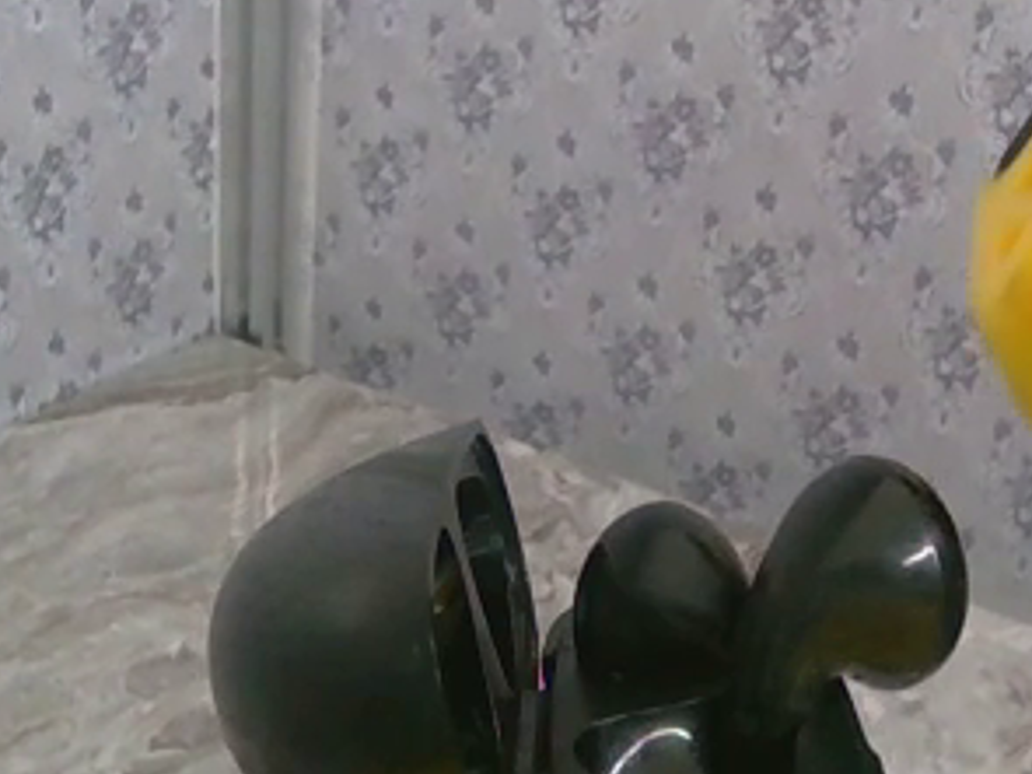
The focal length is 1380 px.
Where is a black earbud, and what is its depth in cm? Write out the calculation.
Position in the image: (862, 579)
Endpoints: (751, 597), (920, 682)
Size in pixels = sqrt((920 - 751)^2 + (682 - 597)^2) = 189 px
Physical size: about 1.2 cm
Depth = focal length * physical size / size in pixels = 1380 * 1.2 / 189 = 8.8 cm
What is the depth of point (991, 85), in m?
0.64
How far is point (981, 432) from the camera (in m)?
0.70
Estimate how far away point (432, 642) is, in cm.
7.0
